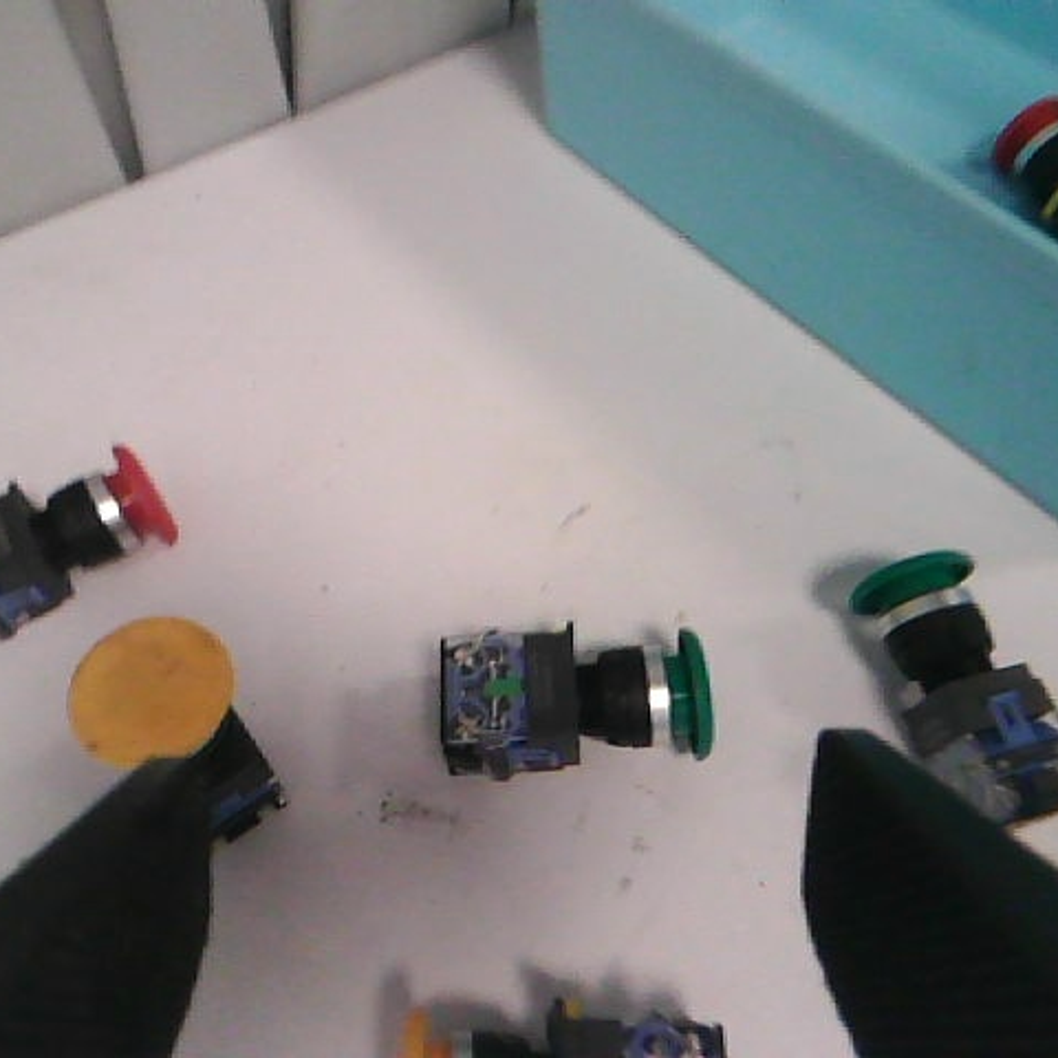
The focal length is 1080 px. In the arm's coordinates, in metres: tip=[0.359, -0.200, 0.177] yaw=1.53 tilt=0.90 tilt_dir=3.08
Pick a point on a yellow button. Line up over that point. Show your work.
Yellow button: at (153, 688)
Spot straight below the gripper: (490, 991)
Gap right in the image ≈ -0.077 m
Gap up in the image ≈ 0.052 m
Image right, in the arm's axes = (cos(yaw), sin(yaw)) = (cos(1.53), sin(1.53)) = (0.041, 0.999)
Image up, in the arm's axes = (-sin(yaw), cos(yaw)) = (-0.999, 0.041)
Move = gap right · image right + gap up · image up = -0.077 · (0.041, 0.999) + 0.052 · (-0.999, 0.041) = (-0.055, -0.075) m
Goal = tip + move = (0.359, -0.200) + (-0.055, -0.075) = (0.304, -0.275) m
Length of the move = √((-0.055)² + (-0.075)²) = 0.093 m
Already lined up (within 0.02 m)? 0.093 ≥ 0.02, so no
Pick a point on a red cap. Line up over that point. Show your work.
Red cap: at (148, 516)
Spot straight below the gripper: (490, 991)
Gap right in the image ≈ -0.103 m
Gap up in the image ≈ 0.121 m
Image right, in the arm's axes = (cos(yaw), sin(yaw)) = (cos(1.53), sin(1.53)) = (0.041, 0.999)
Image up, in the arm's axes = (-sin(yaw), cos(yaw)) = (-0.999, 0.041)
Move = gap right · image right + gap up · image up = -0.103 · (0.041, 0.999) + 0.121 · (-0.999, 0.041) = (-0.125, -0.098) m
Goal = tip + move = (0.359, -0.200) + (-0.125, -0.098) = (0.234, -0.298) m
Length of the move = √((-0.125)² + (-0.098)²) = 0.159 m
Already lined up (within 0.02 m)? 0.159 ≥ 0.02, so no
